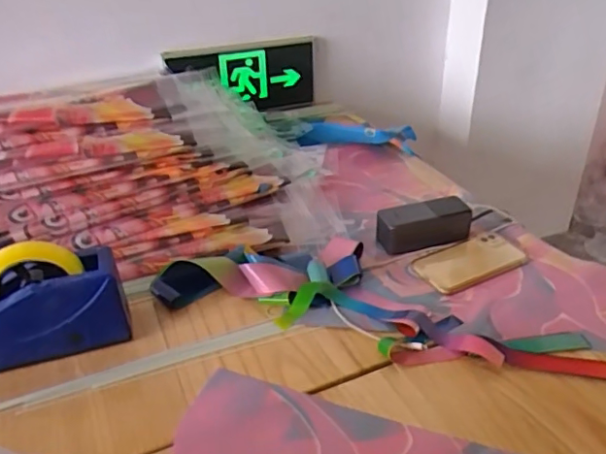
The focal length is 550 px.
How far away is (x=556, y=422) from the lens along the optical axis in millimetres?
539

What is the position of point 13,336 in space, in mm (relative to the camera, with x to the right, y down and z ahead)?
(-305, 115, 588)

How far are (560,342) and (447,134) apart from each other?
41.38 inches

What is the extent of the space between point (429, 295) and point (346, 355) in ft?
0.489

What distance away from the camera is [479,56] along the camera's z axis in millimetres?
1466

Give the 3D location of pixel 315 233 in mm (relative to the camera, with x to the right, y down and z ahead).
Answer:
(18, 9, 806)

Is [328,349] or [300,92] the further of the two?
[300,92]

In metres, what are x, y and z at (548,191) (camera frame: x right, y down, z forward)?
(0.718, -0.104, 1.611)

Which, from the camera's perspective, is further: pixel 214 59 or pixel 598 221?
pixel 598 221

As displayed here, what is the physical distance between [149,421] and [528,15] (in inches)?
53.08

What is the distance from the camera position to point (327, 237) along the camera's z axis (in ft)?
2.645

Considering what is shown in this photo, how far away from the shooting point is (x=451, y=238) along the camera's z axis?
800mm

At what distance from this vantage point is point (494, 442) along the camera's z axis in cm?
52.5

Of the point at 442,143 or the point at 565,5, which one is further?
the point at 442,143

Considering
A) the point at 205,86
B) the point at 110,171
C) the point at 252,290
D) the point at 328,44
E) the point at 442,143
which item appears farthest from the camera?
the point at 442,143

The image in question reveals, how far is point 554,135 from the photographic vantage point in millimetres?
1564

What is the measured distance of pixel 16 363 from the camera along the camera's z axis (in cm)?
60.5

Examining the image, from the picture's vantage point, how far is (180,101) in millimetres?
933

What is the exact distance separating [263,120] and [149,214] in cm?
35.4

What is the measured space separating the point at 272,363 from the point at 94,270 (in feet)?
0.721

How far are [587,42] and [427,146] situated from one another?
49.2 cm

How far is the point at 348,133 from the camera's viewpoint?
3.497 ft

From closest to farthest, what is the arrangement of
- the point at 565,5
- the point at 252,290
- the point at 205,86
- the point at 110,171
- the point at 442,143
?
the point at 252,290 → the point at 110,171 → the point at 205,86 → the point at 565,5 → the point at 442,143
